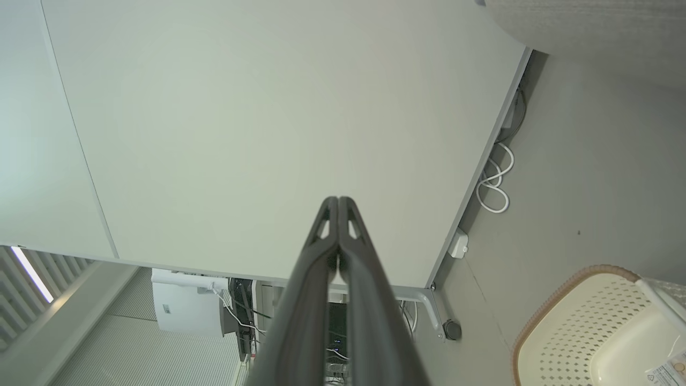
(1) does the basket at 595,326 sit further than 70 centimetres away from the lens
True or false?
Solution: False.
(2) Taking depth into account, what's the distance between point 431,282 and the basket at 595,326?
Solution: 62.7 centimetres.
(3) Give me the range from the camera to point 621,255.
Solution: 42.1 centimetres.
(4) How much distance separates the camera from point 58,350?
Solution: 188.2 centimetres.
